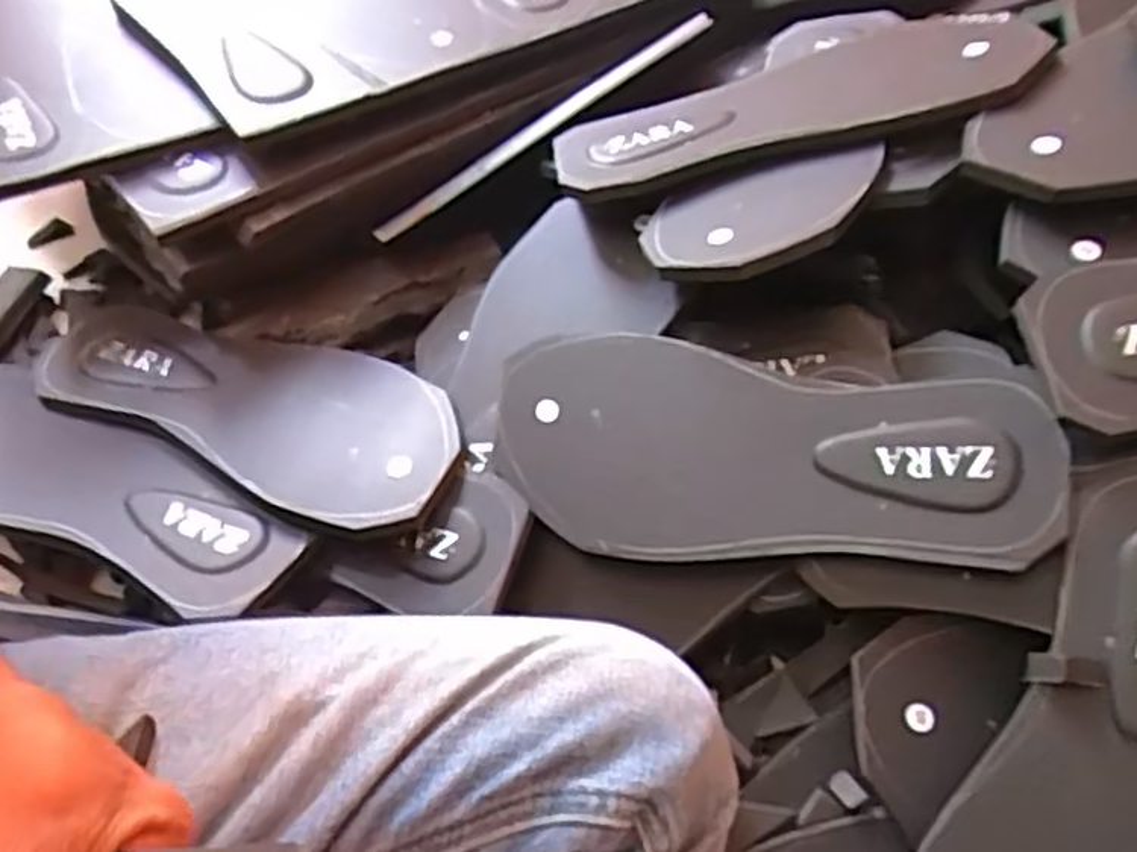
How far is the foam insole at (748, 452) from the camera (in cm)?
42.9
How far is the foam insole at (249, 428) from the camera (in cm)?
51.0
